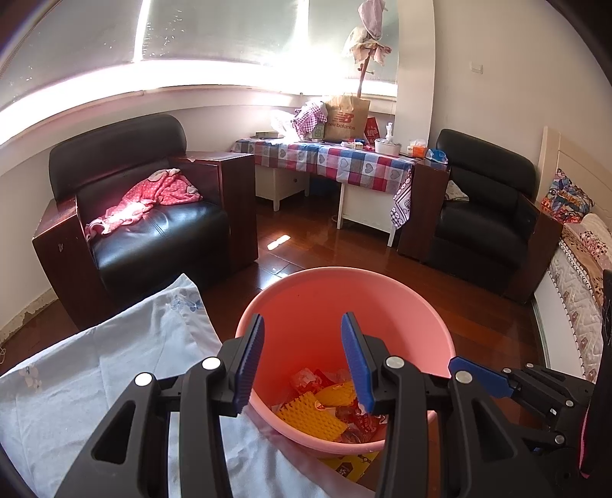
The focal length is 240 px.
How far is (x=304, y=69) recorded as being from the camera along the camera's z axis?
68.10 inches

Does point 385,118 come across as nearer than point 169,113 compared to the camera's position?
No

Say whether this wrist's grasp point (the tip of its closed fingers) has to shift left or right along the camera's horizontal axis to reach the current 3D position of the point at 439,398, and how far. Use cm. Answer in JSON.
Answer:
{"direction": "right", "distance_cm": 4.9}

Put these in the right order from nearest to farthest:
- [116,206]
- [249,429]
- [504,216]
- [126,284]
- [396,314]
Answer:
[249,429] < [396,314] < [126,284] < [116,206] < [504,216]

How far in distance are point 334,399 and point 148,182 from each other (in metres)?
1.157

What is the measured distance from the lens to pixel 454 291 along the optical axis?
105.3 cm

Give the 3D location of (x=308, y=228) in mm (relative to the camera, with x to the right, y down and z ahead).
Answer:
(23, -206, 1546)

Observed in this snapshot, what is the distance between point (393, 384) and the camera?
7.2cm

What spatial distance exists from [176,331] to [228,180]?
0.751 metres

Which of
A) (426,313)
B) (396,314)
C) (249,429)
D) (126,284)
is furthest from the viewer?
(126,284)

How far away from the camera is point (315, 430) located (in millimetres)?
237

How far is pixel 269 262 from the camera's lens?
1.210 metres

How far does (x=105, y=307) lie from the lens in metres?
0.577

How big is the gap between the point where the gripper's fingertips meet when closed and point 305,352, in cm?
24.3

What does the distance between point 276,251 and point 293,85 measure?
165.2cm

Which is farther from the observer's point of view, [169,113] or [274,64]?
[274,64]

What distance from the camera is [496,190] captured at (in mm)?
1099

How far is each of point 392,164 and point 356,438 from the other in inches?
47.90

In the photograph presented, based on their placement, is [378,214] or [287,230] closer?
[378,214]

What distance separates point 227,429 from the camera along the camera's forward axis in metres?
0.164

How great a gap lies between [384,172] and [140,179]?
4.191 feet

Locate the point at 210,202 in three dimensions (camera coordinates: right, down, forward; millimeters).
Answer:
(-402, -245, 933)

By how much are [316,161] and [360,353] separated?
1426 millimetres

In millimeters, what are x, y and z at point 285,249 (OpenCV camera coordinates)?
(-107, -57, 1322)

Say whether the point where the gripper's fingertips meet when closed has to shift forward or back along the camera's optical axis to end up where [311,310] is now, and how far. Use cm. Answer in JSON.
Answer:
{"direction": "forward", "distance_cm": 18.4}

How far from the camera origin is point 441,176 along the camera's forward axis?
3.163ft

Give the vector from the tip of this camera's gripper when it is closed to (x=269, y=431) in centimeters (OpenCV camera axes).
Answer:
(-3.0, 11.1, 3.1)
